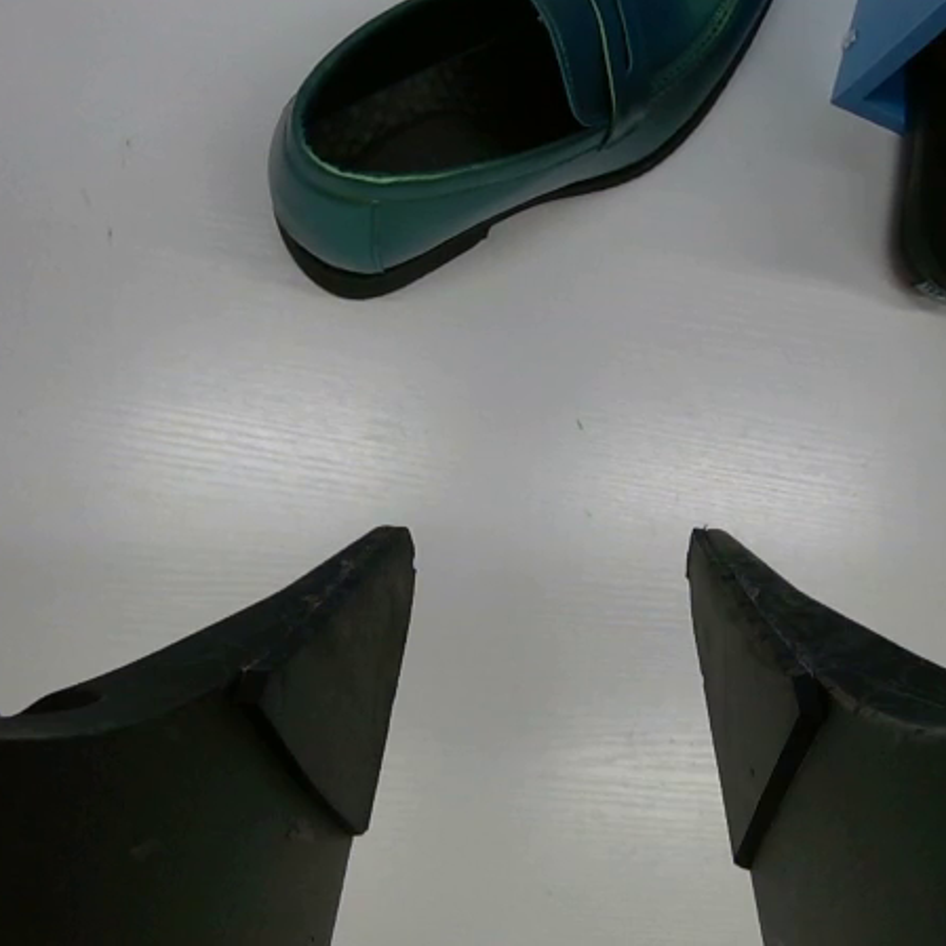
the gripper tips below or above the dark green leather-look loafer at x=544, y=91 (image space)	below
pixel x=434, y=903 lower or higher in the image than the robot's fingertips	lower
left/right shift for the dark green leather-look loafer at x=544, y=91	left 1 cm
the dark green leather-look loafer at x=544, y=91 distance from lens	37 cm
